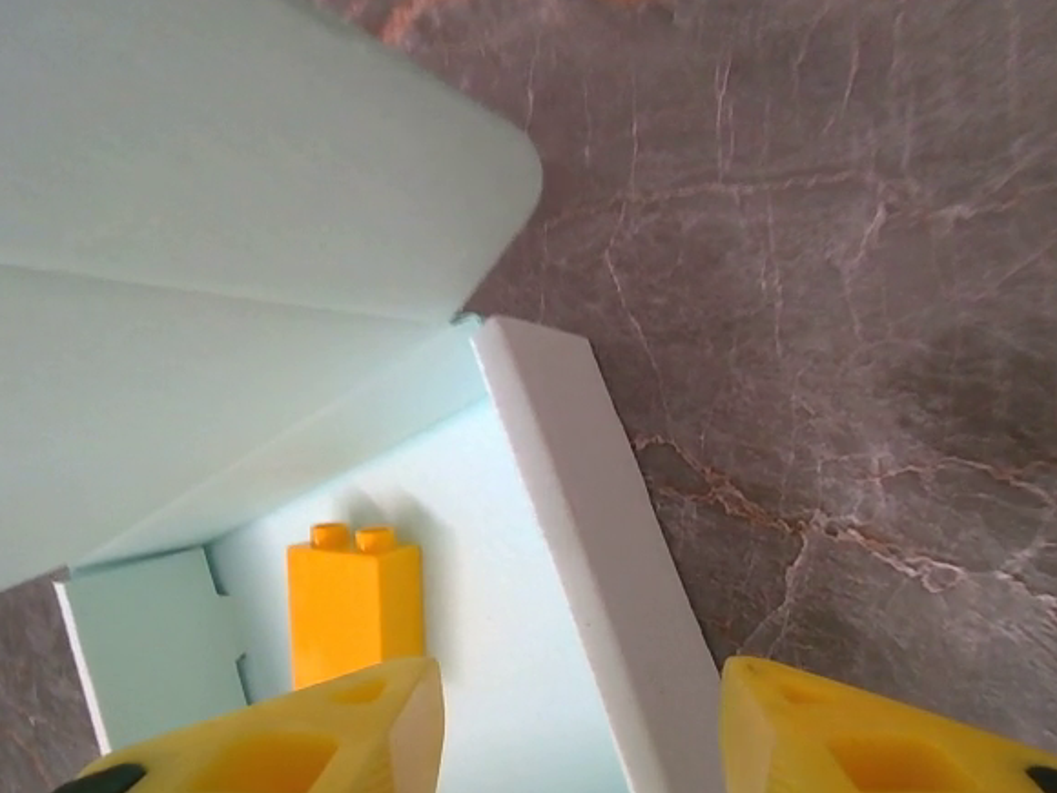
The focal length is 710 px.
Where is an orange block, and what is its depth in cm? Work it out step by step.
Position in the image: (354, 600)
Opposite edges: (288, 607), (421, 601)
Span in the image = √((421 − 288)² + (607 − 601)²) = 133 px
Actual span ≈ 3.5 cm
Distance from the camera = focal length × actual span / span in the image = 710 × 3.5 / 133 = 18.7 cm
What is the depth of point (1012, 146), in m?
0.118
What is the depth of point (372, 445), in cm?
17.6
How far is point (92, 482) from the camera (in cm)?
12.9
